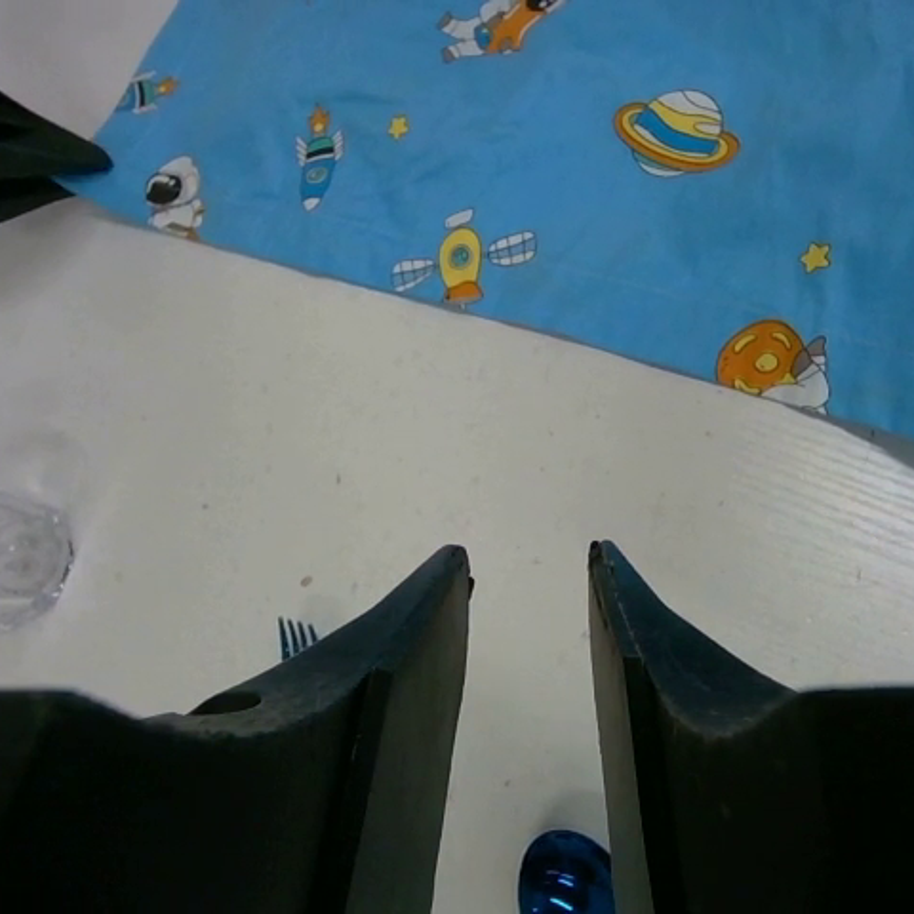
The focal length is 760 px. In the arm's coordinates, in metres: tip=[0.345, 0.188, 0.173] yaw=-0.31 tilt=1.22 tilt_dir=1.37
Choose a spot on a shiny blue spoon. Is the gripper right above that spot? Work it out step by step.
Shiny blue spoon: pixel (564, 867)
Where the gripper would land: (656, 635)
Offset right in the picture ~ -0.031 m
Offset up in the picture ~ -0.076 m
Picture right, in the arm's axes = (cos(yaw), sin(yaw)) = (cos(-0.31), sin(-0.31)) = (0.952, -0.305)
Picture up, in the arm's axes = (-sin(yaw), cos(yaw)) = (0.305, 0.952)
Move = offset right * picture right + offset up * picture up = -0.031 * (0.952, -0.305) + (-0.076) * (0.305, 0.952) = (-0.053, -0.063) m
Target = tip + move = (0.345, 0.188) + (-0.053, -0.063) = (0.292, 0.125) m
Length of the move = sqrt((-0.053)**2 + (-0.063)**2) = 0.082 m
Lined up (within 0.02 m)? 0.082 >= 0.02, so no
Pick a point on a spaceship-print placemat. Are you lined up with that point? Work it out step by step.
Spaceship-print placemat: pixel (760, 198)
Where the gripper would land: (656, 635)
Offset right in the picture ~ 0.055 m
Offset up in the picture ~ 0.171 m
Picture right, in the arm's axes = (cos(yaw), sin(yaw)) = (cos(-0.31), sin(-0.31)) = (0.952, -0.305)
Picture up, in the arm's axes = (-sin(yaw), cos(yaw)) = (0.305, 0.952)
Move = offset right * picture right + offset up * picture up = 0.055 * (0.952, -0.305) + 0.171 * (0.305, 0.952) = (0.105, 0.146) m
Target = tip + move = (0.345, 0.188) + (0.105, 0.146) = (0.450, 0.334) m
Length of the move = sqrt(0.105**2 + 0.146**2) = 0.180 m
Lined up (within 0.02 m)? 0.180 >= 0.02, so no
